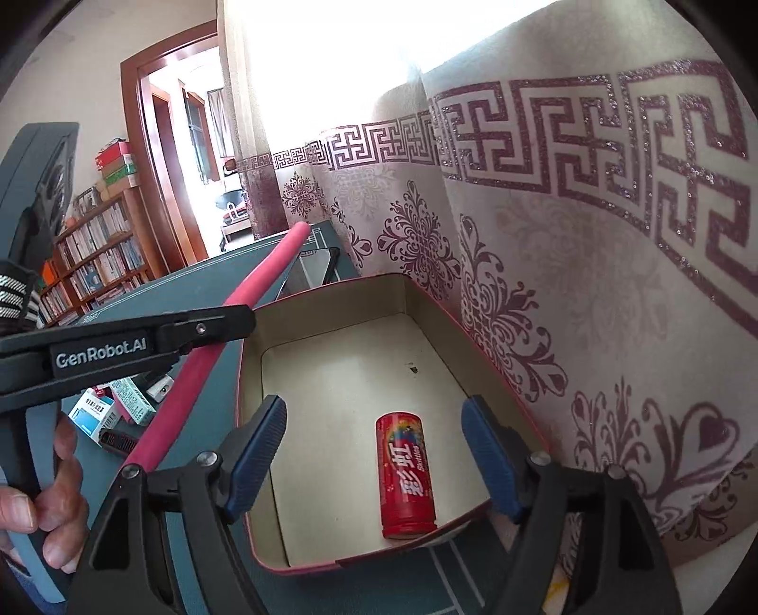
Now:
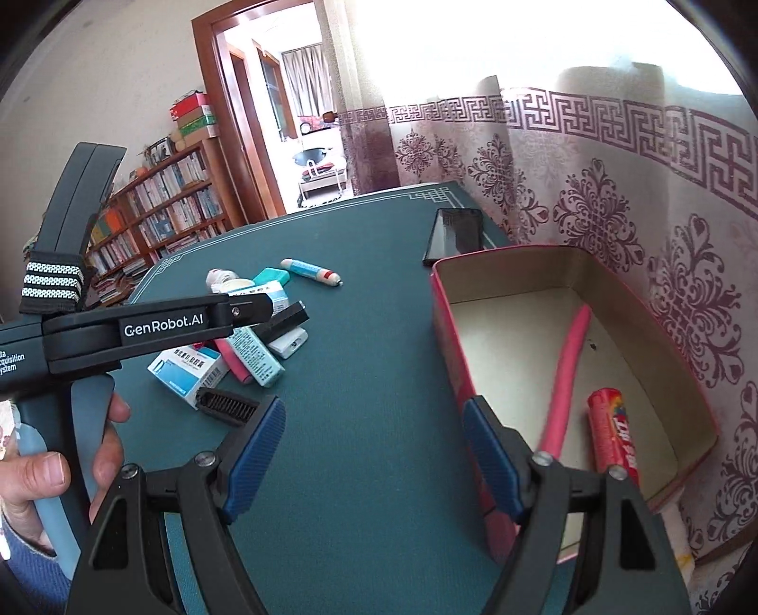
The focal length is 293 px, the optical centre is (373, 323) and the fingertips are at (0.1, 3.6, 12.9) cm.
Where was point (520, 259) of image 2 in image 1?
[348, 291]
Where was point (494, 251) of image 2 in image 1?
[320, 289]
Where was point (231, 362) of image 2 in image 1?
[120, 407]
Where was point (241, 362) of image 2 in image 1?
[123, 406]
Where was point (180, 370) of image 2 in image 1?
[88, 415]
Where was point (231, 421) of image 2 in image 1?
[125, 456]
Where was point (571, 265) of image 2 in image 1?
[396, 290]
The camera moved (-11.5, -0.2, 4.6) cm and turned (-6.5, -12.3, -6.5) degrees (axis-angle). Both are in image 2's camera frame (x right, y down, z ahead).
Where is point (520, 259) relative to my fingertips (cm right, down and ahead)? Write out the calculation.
In image 1: (348, 291)
Lens distortion: too large to triangulate
Estimated depth: about 26.0 cm
Right of the camera: about 14.7 cm
Down from the camera: about -6.5 cm
Offset = (right, down, depth) - fingertips = (14.7, -6.5, 26.0) - (0.1, 3.6, 12.9) = (14.6, -10.1, 13.1) cm
Is that point where the fingertips would close? no
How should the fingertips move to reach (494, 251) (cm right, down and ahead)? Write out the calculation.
In image 1: (320, 289)
Lens distortion: too large to triangulate
Estimated depth: about 25.3 cm
Right of the camera: about 11.4 cm
Down from the camera: about -6.8 cm
Offset = (right, down, depth) - fingertips = (11.4, -6.8, 25.3) - (0.1, 3.6, 12.9) = (11.3, -10.4, 12.4) cm
Is that point where the fingertips would close? no
